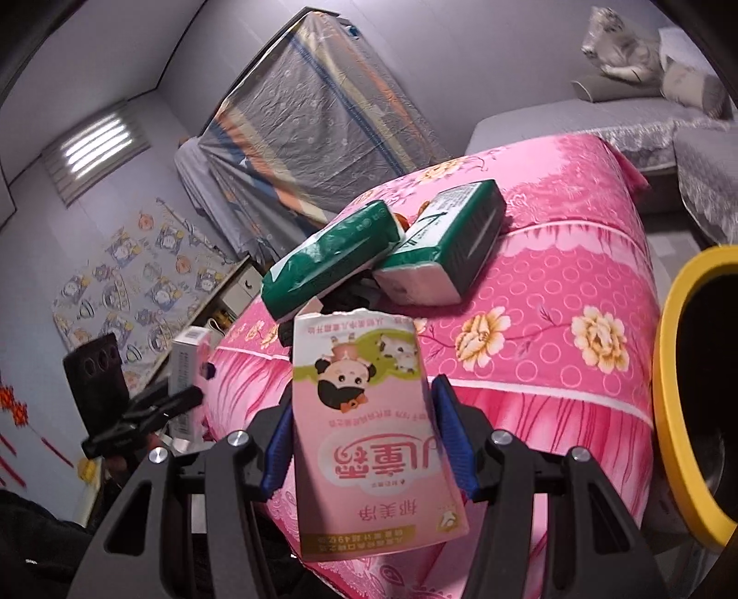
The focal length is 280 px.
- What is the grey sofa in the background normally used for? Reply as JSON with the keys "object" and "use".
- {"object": "grey sofa", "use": "sitting or lounging on"}
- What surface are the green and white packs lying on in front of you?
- They are lying on a pink cover with a floral pattern.
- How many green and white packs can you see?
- Two packs
- From the camera's point of view, is pixel 199,217 or pixel 430,466 farther away? Use a full sentence.
- Between pixel 430,466 and pixel 199,217, the greater distance from the camera belongs to pixel 199,217.
- Which is nearer to the camera, would you say: the spot at 314,120 or pixel 526,205? Use a full sentence.
- In this photo, of the spot at 314,120 and pixel 526,205, the one closer to the camera is pixel 526,205.
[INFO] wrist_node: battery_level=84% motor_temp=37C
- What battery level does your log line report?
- 84%
